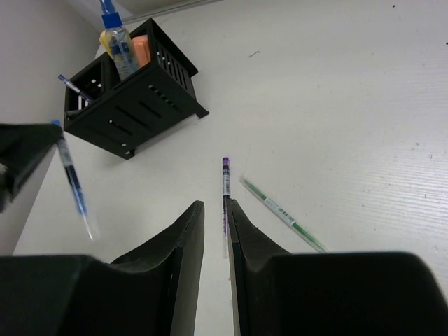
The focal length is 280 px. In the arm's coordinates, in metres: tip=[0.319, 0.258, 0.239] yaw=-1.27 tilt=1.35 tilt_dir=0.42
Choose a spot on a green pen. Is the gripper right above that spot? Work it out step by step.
Green pen: pixel (287, 218)
Where the gripper would land: (308, 255)
Error right in the picture ~ -0.020 m
Error up in the picture ~ 0.045 m
Picture right, in the arm's axes = (cos(yaw), sin(yaw)) = (cos(-1.27), sin(-1.27)) = (0.296, -0.955)
Picture up, in the arm's axes = (-sin(yaw), cos(yaw)) = (0.955, 0.296)
Move = error right * picture right + error up * picture up = -0.020 * (0.296, -0.955) + 0.045 * (0.955, 0.296) = (0.037, 0.032) m
Target = tip + move = (0.319, 0.258) + (0.037, 0.032) = (0.356, 0.290) m
Length of the move = sqrt(0.037**2 + 0.032**2) = 0.049 m
Lined up (within 0.02 m)? 0.049 >= 0.02, so no
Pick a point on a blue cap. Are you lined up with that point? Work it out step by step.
Blue cap: pixel (113, 21)
Where the gripper would land: (308, 255)
Error right in the picture ~ -0.167 m
Error up in the picture ~ 0.282 m
Picture right, in the arm's axes = (cos(yaw), sin(yaw)) = (cos(-1.27), sin(-1.27)) = (0.296, -0.955)
Picture up, in the arm's axes = (-sin(yaw), cos(yaw)) = (0.955, 0.296)
Move = error right * picture right + error up * picture up = -0.167 * (0.296, -0.955) + 0.282 * (0.955, 0.296) = (0.220, 0.243) m
Target = tip + move = (0.319, 0.258) + (0.220, 0.243) = (0.539, 0.501) m
Length of the move = sqrt(0.220**2 + 0.243**2) = 0.328 m
Lined up (within 0.02 m)? 0.328 >= 0.02, so no
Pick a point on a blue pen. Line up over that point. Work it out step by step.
Blue pen: pixel (66, 157)
Where the gripper would land: (308, 255)
Error right in the picture ~ -0.197 m
Error up in the picture ~ 0.090 m
Picture right, in the arm's axes = (cos(yaw), sin(yaw)) = (cos(-1.27), sin(-1.27)) = (0.296, -0.955)
Picture up, in the arm's axes = (-sin(yaw), cos(yaw)) = (0.955, 0.296)
Move = error right * picture right + error up * picture up = -0.197 * (0.296, -0.955) + 0.090 * (0.955, 0.296) = (0.028, 0.215) m
Target = tip + move = (0.319, 0.258) + (0.028, 0.215) = (0.347, 0.473) m
Length of the move = sqrt(0.028**2 + 0.215**2) = 0.217 m
Lined up to begin with (within 0.02 m)? 0.217 >= 0.02, so no
